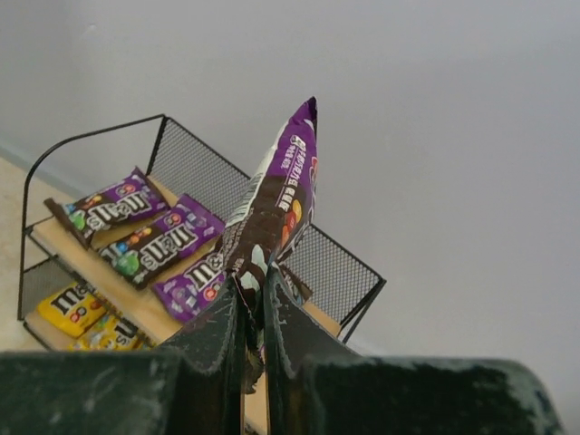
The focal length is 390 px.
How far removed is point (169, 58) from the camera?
1.591ft

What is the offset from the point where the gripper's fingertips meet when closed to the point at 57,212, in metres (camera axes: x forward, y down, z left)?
(0.197, -0.026, 0.201)

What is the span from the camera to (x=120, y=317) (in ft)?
1.488

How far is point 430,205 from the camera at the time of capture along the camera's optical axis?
503 mm

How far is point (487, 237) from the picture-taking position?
508 mm

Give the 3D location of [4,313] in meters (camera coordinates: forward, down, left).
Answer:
(0.439, 0.113, 0.337)

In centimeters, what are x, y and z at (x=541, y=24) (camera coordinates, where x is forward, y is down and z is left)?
(38.2, -18.2, -23.8)

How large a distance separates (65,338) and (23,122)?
1.213 ft

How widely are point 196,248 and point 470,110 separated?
33.0 centimetres

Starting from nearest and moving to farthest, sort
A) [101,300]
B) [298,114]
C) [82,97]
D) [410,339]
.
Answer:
[298,114] < [101,300] < [82,97] < [410,339]

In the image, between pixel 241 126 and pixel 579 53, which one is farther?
pixel 241 126

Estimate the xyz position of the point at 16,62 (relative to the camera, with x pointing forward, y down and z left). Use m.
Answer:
(0.539, -0.223, 0.394)

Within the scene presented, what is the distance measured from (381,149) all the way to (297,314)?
1.358 ft

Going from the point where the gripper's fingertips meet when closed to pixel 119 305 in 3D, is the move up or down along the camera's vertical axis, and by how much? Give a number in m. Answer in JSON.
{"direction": "down", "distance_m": 0.056}

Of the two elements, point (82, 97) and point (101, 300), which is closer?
point (101, 300)

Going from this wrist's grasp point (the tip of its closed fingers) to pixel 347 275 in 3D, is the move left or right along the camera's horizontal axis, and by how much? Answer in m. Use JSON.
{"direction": "right", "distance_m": 0.069}

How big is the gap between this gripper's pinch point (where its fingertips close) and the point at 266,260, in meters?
0.019

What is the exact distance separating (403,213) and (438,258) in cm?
8.4

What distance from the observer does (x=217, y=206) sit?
0.439 meters

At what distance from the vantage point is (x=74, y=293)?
459 millimetres

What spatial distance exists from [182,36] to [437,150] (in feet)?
1.091

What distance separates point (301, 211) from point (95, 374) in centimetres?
12.4

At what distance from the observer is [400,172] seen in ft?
1.609

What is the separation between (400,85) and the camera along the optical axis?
0.439 metres

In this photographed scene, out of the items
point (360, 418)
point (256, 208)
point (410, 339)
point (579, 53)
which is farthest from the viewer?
point (410, 339)

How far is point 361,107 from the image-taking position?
461mm

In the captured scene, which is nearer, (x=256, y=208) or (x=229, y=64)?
(x=256, y=208)
